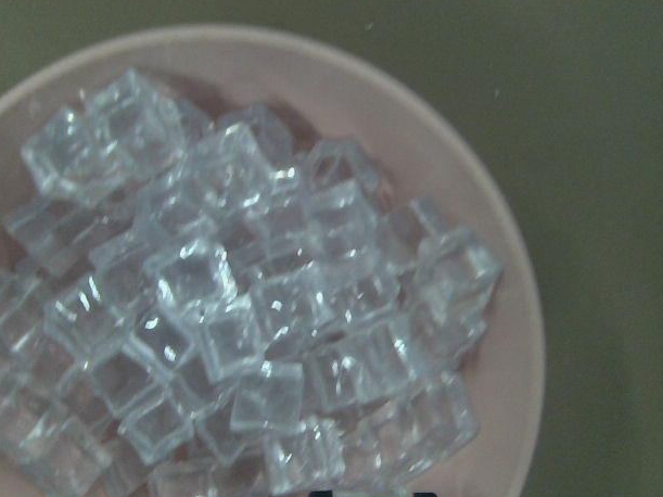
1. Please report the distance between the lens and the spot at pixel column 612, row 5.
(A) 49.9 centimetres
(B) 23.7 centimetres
B
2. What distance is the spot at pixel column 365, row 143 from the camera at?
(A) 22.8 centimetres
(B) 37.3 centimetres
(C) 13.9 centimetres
A
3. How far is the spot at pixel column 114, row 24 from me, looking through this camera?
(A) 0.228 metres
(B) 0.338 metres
A
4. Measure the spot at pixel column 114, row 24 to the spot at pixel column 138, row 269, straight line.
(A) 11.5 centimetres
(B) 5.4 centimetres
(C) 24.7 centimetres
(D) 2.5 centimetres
A
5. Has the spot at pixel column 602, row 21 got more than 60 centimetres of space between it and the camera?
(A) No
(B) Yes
A
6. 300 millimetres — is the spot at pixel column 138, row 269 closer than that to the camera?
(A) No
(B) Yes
B
